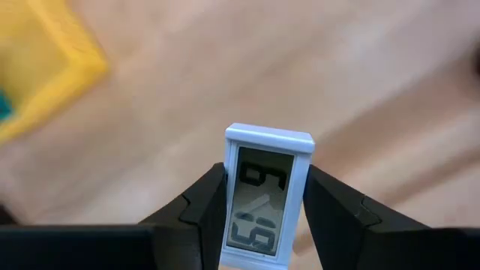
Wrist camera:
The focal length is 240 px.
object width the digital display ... 21 millimetres
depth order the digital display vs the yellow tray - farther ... The yellow tray
